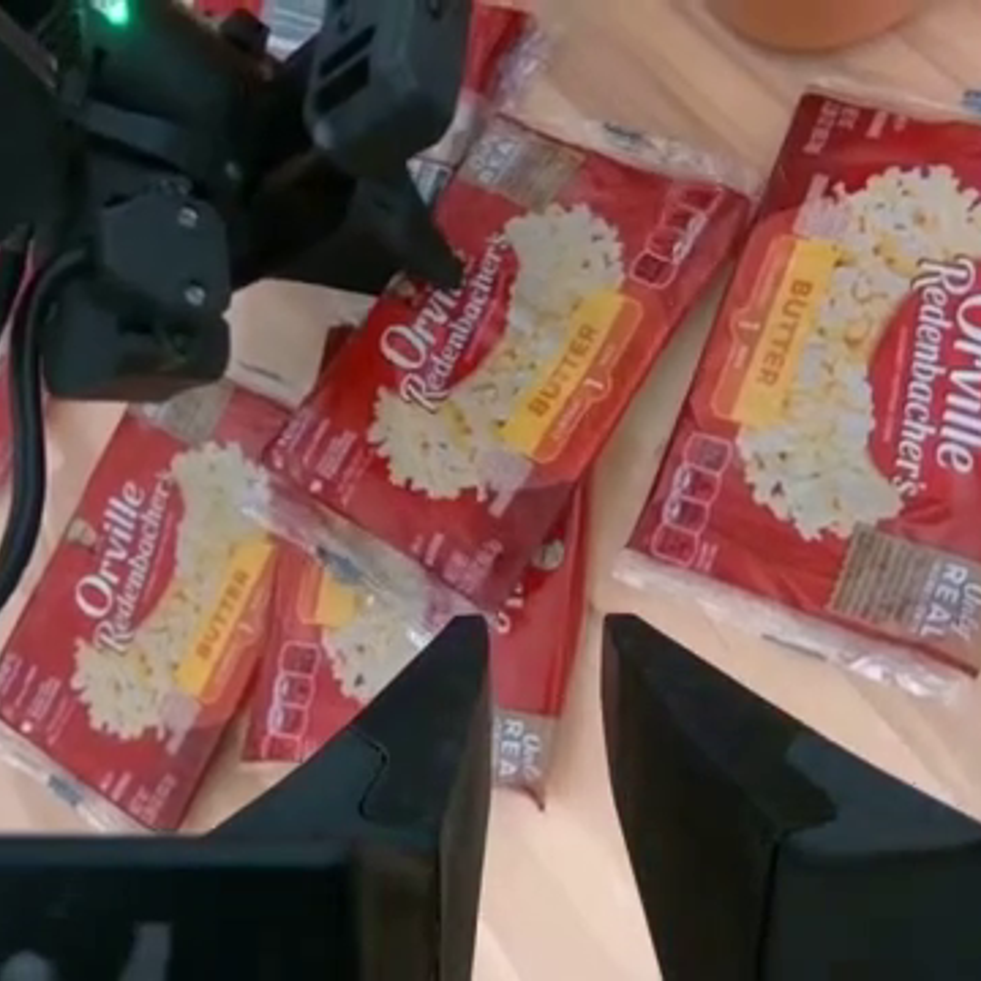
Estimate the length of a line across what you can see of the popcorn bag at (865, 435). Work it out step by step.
Real span ≈ 16.9 cm
Opposite edges: (792, 641), (979, 117)
Span in pixels = √((979 − 792)² + (641 − 117)²) = 556 px
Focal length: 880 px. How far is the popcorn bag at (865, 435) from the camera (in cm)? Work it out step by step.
Depth = focal length × real span ÷ span in pixels = 880 × 16.9 ÷ 556 = 26.7 cm
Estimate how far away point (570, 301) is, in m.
0.291
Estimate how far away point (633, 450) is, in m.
0.295
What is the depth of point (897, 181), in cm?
27.0
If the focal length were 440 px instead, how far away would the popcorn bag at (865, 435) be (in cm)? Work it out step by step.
Depth = focal length × real span ÷ span in pixels = 440 × 16.9 ÷ 556 = 13.4 cm
